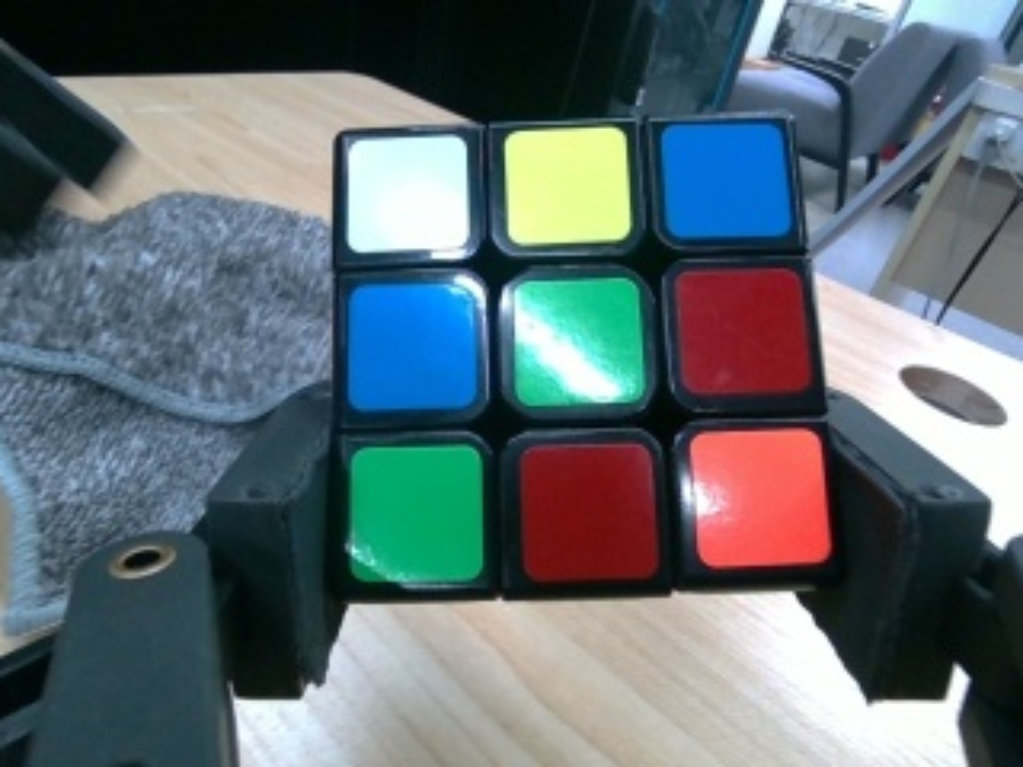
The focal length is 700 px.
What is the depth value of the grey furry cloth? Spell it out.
nineteen centimetres
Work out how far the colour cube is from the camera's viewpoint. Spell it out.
eight centimetres
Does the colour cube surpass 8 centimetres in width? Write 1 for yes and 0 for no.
0
